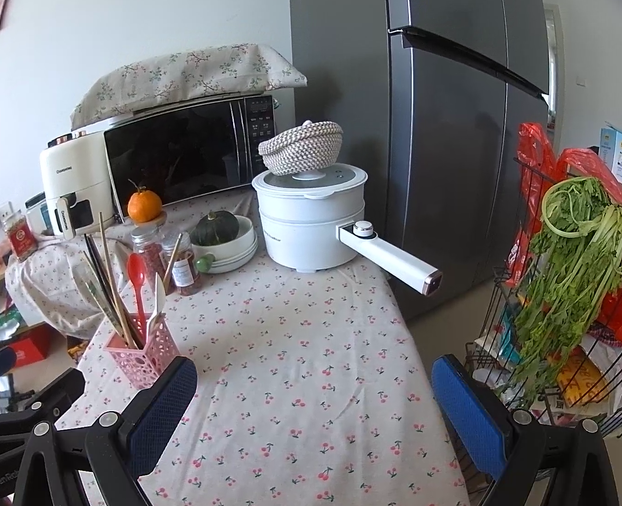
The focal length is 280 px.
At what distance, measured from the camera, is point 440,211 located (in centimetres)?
65.3

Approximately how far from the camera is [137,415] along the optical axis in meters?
0.064

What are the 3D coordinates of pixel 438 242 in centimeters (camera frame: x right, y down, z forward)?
(34.0, -3.3, 70.4)

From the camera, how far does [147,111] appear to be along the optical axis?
54.4 cm

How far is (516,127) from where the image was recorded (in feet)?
2.208

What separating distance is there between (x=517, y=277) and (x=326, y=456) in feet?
1.140

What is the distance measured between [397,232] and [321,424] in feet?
1.573

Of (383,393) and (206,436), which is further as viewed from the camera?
(383,393)

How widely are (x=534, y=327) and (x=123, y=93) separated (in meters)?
0.823

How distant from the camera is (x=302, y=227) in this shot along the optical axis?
0.517 meters

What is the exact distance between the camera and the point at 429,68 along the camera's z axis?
0.463m

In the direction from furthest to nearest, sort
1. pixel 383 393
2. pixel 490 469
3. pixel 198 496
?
pixel 383 393 > pixel 198 496 > pixel 490 469

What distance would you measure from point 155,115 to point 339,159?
0.520 metres

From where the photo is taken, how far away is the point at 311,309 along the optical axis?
19.27 inches

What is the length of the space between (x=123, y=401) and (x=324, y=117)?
2.838 ft

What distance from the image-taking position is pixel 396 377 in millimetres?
348

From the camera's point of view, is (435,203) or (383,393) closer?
(383,393)

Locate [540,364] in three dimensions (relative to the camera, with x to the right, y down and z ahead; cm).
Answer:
(22.3, 10.2, 19.2)

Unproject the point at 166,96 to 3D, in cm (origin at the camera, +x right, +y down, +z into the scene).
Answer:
(-33.5, -37.4, 52.9)

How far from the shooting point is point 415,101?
48.5 centimetres

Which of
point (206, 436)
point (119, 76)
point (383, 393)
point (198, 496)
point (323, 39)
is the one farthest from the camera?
point (323, 39)

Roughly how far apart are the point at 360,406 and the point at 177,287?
0.416m

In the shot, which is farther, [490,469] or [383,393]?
[383,393]
